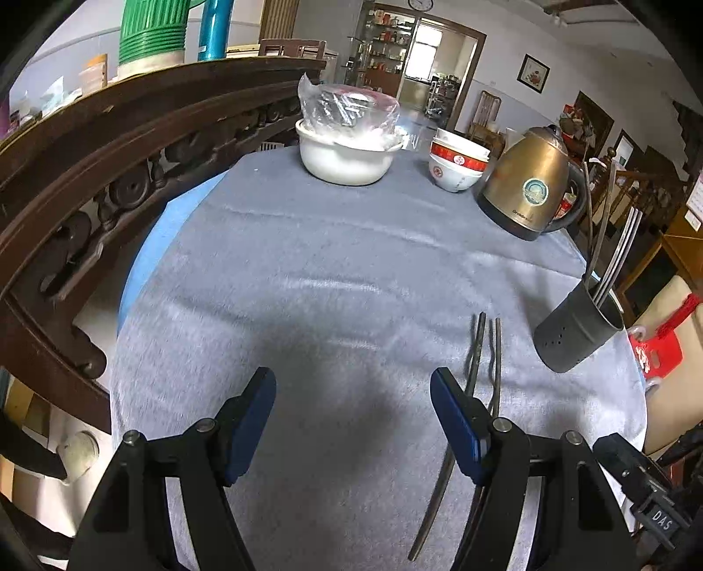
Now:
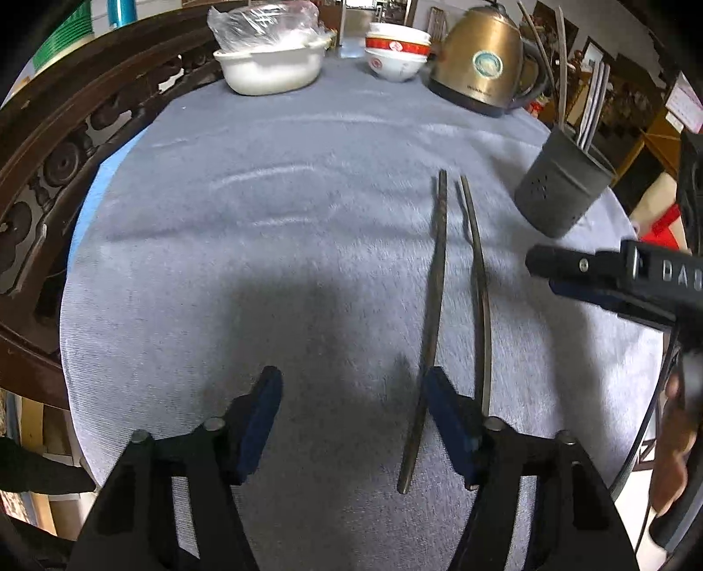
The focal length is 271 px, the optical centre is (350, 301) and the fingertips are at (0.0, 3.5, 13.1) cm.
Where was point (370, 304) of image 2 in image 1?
[412, 427]
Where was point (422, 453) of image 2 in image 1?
[429, 534]
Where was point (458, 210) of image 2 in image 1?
[488, 350]
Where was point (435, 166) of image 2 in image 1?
[476, 302]
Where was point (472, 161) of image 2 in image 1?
[506, 296]
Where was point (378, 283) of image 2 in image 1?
[420, 412]
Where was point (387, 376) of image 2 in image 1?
[412, 473]
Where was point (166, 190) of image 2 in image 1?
[238, 268]
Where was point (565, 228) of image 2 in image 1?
[570, 366]
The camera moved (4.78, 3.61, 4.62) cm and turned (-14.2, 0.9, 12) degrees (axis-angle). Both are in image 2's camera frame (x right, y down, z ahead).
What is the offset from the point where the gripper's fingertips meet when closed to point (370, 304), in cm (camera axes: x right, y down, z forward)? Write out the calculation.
In image 1: (412, 427)
Lens distortion: too large to triangulate
Estimated depth ≈ 16.3 cm
Right of the camera = (x − centre x) × depth / focal length = (370 − 350) × 16.3 / 271 = 1.2 cm
Down from the camera = (y − centre y) × depth / focal length = (304 − 301) × 16.3 / 271 = 0.2 cm
Offset = (right, down, depth) − fingertips = (1.2, 0.2, 16.3) − (0.0, 3.5, 13.1) = (1.2, -3.3, 3.2) cm
Would the fingertips close on that exact spot? no
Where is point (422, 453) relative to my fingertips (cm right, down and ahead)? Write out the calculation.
In image 1: (429, 534)
Lens distortion: too large to triangulate
Estimated depth ≈ 12.7 cm
Right of the camera ≈ 3.9 cm
Down from the camera ≈ 8.3 cm
Offset = (right, down, depth) − fingertips = (3.9, 8.3, 12.7) − (0.0, 3.5, 13.1) = (3.9, 4.8, -0.4) cm
Would the fingertips close on that exact spot? no
